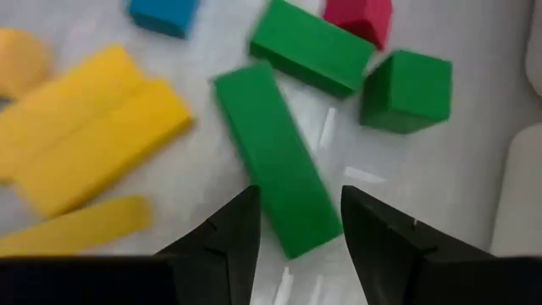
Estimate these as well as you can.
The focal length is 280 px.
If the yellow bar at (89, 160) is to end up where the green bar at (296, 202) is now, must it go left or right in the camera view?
Right
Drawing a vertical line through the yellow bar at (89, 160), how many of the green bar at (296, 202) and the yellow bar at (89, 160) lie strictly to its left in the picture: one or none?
None
